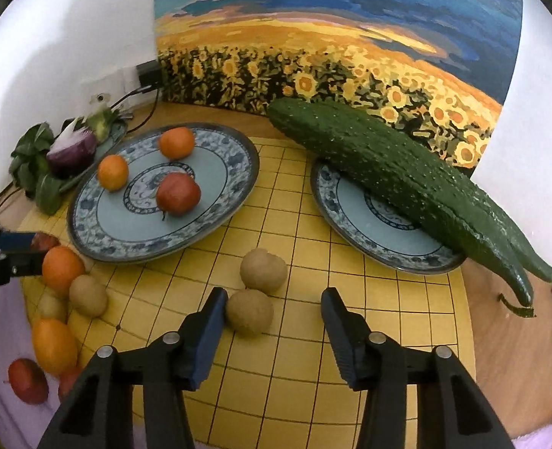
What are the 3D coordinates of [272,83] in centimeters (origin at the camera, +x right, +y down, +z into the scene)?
(-0.5, -17.6, 25.5)

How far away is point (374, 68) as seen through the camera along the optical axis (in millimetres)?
187

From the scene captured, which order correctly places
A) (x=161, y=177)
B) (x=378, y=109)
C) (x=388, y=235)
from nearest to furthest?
(x=388, y=235) < (x=161, y=177) < (x=378, y=109)

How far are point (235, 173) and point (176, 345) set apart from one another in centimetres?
14.6

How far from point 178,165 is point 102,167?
0.075m

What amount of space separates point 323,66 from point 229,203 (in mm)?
188

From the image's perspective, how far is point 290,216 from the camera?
17.0 centimetres

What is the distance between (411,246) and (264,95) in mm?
248

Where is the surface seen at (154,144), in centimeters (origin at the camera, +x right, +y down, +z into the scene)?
(-13.3, -8.8, 22.1)

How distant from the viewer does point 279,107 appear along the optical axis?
189 mm

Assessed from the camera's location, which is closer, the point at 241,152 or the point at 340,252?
the point at 340,252

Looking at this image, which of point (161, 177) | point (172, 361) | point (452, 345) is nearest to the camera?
point (172, 361)

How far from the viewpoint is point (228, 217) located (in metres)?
0.141

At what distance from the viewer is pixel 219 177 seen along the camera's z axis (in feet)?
0.619

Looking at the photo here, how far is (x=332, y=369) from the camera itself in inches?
4.02

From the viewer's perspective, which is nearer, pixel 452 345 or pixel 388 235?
pixel 452 345

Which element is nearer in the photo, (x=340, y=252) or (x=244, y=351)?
(x=244, y=351)

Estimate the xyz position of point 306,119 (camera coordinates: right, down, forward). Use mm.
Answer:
(24, -83, 171)

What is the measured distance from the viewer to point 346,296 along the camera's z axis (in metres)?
0.130

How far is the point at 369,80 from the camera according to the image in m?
0.198

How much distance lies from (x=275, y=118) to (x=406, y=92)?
142mm

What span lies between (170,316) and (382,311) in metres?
0.125

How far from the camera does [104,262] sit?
11.6cm
